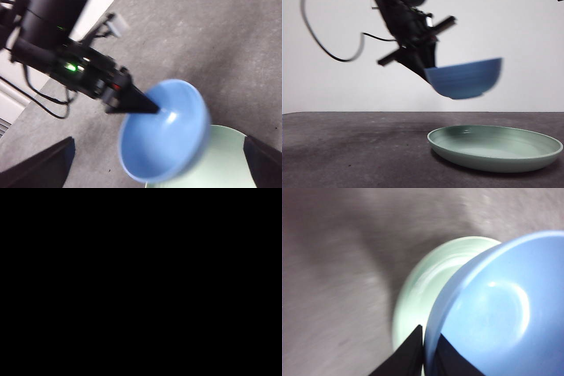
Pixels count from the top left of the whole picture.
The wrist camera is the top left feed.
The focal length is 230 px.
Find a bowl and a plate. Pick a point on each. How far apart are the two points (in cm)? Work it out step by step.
Bowl: at (162, 130), depth: about 35.5 cm
Plate: at (221, 180), depth: about 35.2 cm
Gap in the image plane: about 11.6 cm
Depth gap = 35.5 - 35.2 = 0.3 cm
Straight-line distance = sqrt(gap in the image plane^2 + depth gap^2) = sqrt(11.6^2 + 0.3^2) = 11.6 cm
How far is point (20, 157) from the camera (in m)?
0.63
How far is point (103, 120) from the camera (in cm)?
56.6
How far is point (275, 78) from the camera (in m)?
0.41
